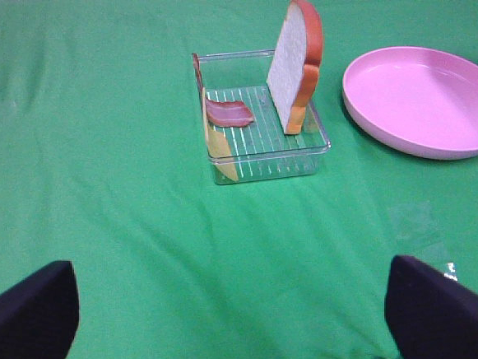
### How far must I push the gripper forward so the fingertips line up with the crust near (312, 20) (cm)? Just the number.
36.3

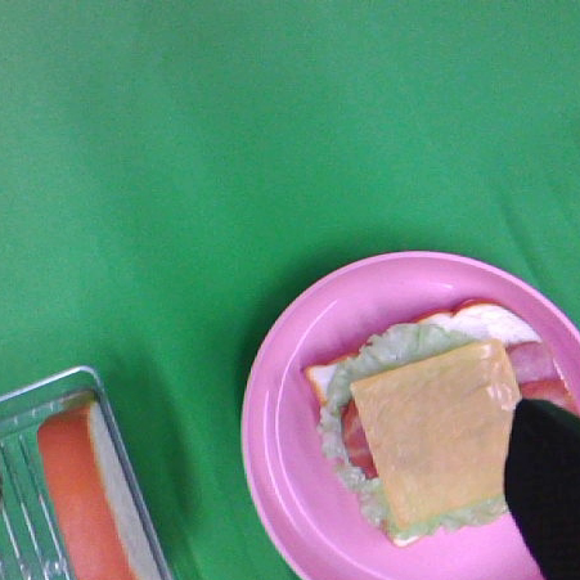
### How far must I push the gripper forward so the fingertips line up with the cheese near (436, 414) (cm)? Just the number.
19.5

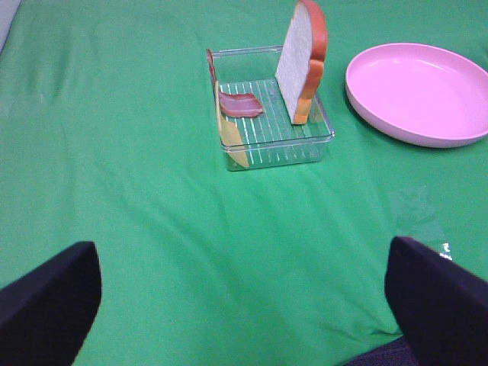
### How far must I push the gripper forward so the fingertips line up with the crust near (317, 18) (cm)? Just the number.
36.3

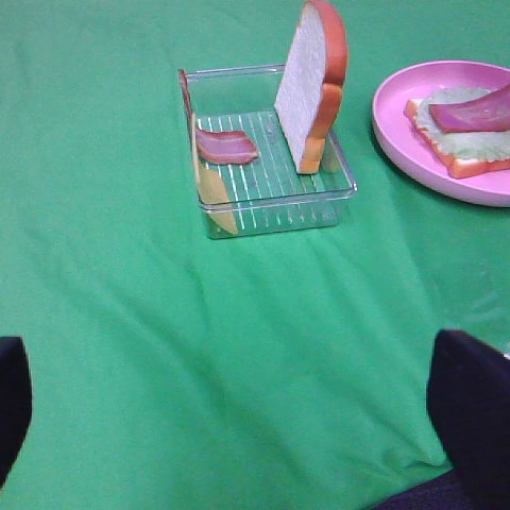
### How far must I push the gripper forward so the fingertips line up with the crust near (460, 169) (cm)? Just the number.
37.8

